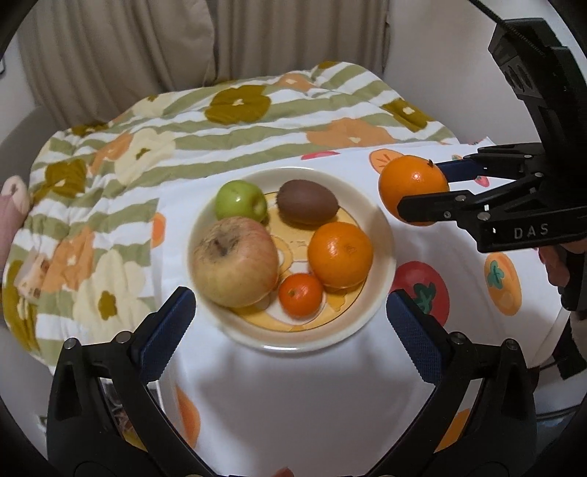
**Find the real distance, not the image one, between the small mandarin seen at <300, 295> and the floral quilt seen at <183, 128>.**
0.750 meters.

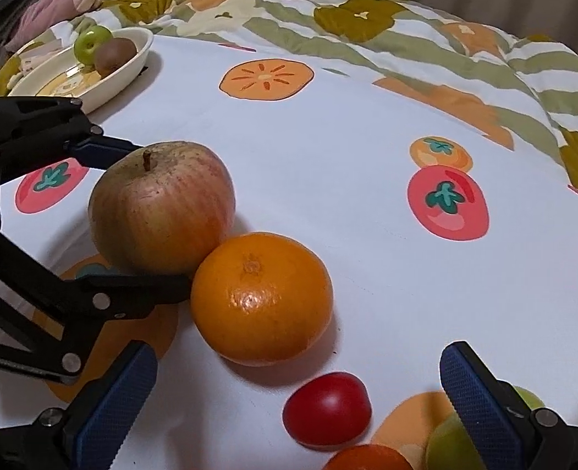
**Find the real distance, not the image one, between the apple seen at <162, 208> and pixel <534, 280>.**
0.199 meters.

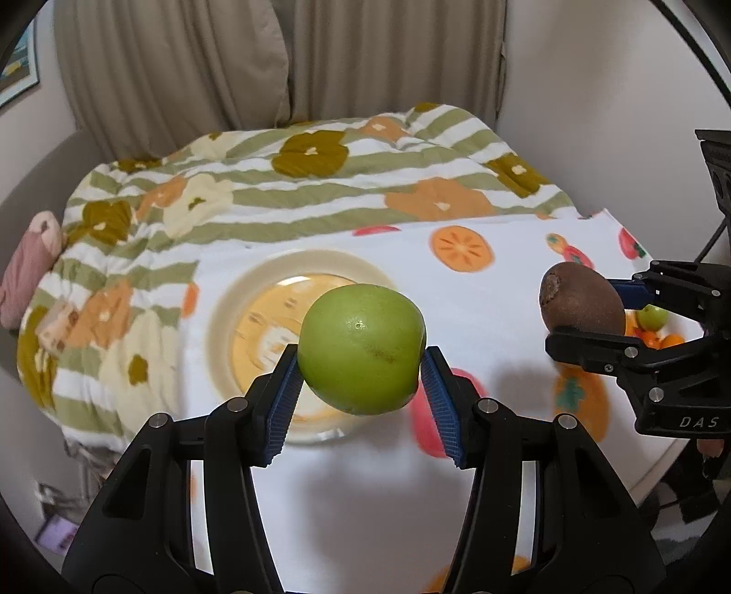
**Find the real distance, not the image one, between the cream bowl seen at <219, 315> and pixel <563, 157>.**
1.204 meters.

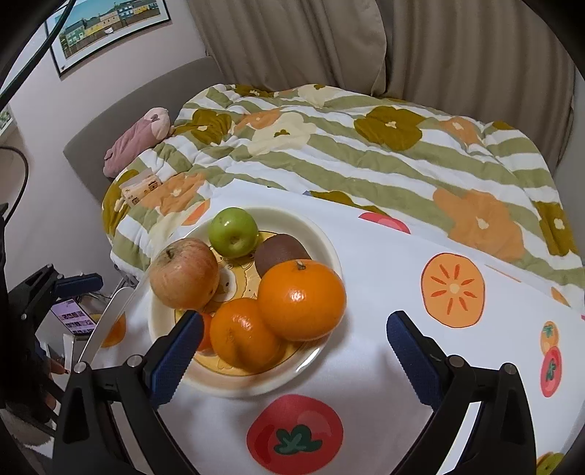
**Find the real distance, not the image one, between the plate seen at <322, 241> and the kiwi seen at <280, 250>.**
0.038 meters.

